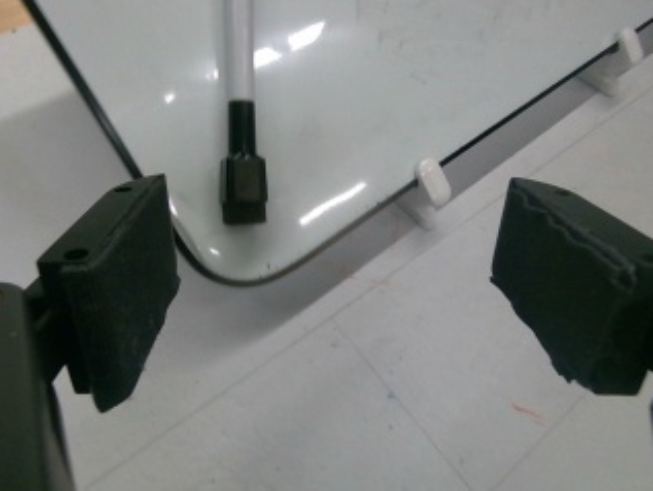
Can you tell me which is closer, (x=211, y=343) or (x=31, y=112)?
(x=211, y=343)

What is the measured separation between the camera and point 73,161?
0.24 metres

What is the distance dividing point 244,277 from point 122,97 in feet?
0.25

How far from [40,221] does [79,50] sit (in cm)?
11.6

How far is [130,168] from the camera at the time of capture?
15.4cm

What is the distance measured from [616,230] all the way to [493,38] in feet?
0.58

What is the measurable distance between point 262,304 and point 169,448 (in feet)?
0.23

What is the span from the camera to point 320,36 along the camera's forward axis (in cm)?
18.4

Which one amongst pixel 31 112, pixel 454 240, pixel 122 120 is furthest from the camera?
pixel 31 112

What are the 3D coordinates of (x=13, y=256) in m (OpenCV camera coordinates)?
(-0.154, 0.006, 0.213)

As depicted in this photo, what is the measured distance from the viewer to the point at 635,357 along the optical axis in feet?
0.26

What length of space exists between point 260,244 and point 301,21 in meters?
0.09

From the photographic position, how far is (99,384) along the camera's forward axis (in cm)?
7.7

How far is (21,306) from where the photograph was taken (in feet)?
0.22

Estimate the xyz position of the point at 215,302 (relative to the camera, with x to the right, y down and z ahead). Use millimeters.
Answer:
(-52, 26, 207)

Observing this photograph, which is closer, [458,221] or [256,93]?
[256,93]

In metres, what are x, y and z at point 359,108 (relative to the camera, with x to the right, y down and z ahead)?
(0.014, -0.059, 0.194)

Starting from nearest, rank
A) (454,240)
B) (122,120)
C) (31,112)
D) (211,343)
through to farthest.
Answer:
(122,120), (211,343), (454,240), (31,112)

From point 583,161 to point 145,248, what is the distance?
25.8 centimetres

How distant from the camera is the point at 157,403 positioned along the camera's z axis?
0.596 feet

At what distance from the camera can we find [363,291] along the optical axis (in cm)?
21.3

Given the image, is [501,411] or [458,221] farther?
[458,221]

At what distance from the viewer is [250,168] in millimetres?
160
